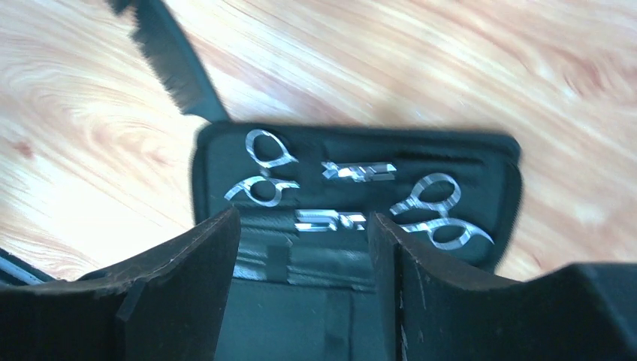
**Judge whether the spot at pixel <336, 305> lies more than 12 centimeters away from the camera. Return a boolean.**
True

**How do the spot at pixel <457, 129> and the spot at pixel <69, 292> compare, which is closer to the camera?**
spot at pixel <69, 292>

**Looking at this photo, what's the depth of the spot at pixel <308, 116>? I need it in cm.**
22.3

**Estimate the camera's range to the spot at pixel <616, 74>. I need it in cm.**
18.5

